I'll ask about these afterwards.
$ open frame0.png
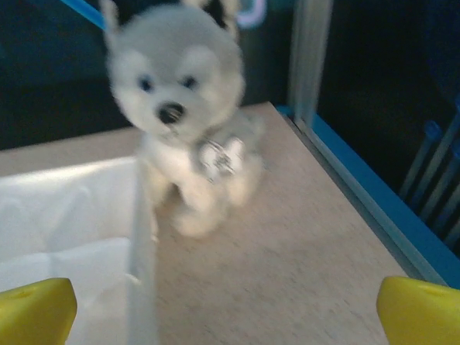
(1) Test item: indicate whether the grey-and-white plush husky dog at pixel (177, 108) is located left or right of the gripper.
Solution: Left
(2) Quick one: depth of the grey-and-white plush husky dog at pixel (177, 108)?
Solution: 232 millimetres
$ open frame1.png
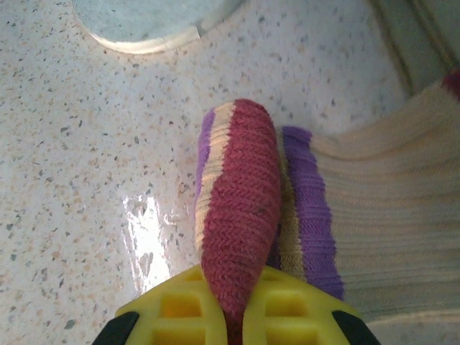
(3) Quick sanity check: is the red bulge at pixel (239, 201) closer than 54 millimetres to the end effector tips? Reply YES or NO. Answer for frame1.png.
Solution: YES
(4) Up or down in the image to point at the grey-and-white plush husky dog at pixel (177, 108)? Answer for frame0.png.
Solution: Up
